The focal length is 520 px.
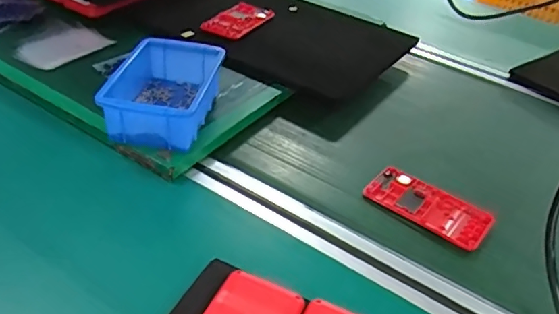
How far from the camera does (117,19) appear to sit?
77.3 cm

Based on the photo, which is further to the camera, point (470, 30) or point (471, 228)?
point (470, 30)

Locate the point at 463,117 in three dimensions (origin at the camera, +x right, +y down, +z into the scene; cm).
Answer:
(24.0, -5.2, 67.3)

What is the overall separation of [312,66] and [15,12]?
422mm

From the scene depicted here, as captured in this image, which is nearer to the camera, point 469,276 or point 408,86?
point 469,276

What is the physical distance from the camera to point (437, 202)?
527 mm

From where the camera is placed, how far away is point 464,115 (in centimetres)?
67.6

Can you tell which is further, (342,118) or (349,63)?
(349,63)

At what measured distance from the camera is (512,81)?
790 millimetres

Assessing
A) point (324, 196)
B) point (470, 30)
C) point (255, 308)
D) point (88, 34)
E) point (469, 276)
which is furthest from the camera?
point (470, 30)

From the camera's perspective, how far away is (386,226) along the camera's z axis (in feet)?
1.664

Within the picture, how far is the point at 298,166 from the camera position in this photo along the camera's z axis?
55.8 cm

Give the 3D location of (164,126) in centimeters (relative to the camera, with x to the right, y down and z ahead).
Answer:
(-11.3, -3.0, 50.6)

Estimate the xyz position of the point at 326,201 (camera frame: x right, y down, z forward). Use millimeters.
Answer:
(48, 45, 526)

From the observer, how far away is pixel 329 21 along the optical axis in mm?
823

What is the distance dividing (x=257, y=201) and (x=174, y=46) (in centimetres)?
21.6

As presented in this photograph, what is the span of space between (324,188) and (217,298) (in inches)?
7.71

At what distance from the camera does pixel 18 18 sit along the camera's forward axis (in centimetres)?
71.4

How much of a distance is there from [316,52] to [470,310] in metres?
0.415

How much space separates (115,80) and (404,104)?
0.365 m

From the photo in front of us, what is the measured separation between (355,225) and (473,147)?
0.207m

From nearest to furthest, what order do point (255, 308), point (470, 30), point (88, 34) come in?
point (255, 308), point (88, 34), point (470, 30)

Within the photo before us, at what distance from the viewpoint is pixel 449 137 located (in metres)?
0.628
